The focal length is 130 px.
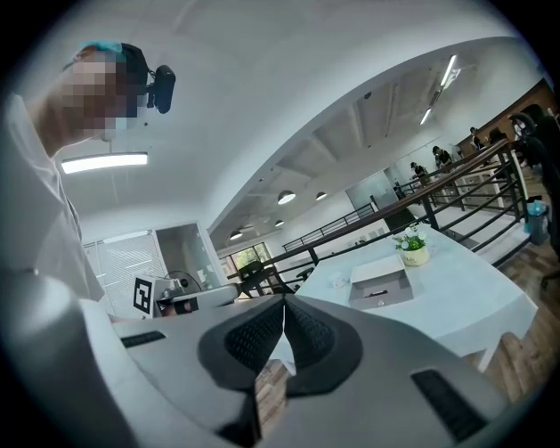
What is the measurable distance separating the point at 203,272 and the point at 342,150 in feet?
19.121

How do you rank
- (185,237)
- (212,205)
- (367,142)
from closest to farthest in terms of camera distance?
(212,205) → (185,237) → (367,142)

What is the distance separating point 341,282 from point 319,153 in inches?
176.72

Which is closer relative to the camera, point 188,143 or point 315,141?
point 188,143

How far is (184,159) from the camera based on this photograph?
2.035 meters

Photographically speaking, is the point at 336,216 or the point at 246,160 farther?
the point at 336,216

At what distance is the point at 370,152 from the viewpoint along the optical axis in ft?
14.664

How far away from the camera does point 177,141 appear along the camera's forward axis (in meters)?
1.654

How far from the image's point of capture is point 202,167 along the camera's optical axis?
2.369 metres

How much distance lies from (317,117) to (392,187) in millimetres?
5442

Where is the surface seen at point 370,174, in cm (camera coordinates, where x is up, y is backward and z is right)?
(207.3, -472.7, 373.6)

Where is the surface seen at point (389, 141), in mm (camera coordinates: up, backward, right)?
(3344, -3963, 4364)

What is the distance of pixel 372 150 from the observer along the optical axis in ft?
14.503

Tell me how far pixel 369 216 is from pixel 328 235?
1.532 ft

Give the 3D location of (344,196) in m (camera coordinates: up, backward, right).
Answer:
(1.226, -5.514, 2.863)

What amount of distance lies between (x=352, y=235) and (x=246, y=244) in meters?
4.770

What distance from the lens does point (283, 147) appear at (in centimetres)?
151.1

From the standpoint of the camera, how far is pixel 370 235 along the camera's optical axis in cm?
488.0

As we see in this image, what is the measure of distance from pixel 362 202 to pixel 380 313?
19.784ft

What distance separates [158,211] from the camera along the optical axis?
2.142 m

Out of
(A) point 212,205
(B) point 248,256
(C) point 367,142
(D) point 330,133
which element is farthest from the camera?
(B) point 248,256

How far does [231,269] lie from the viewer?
5744mm

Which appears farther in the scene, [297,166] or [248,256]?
[248,256]
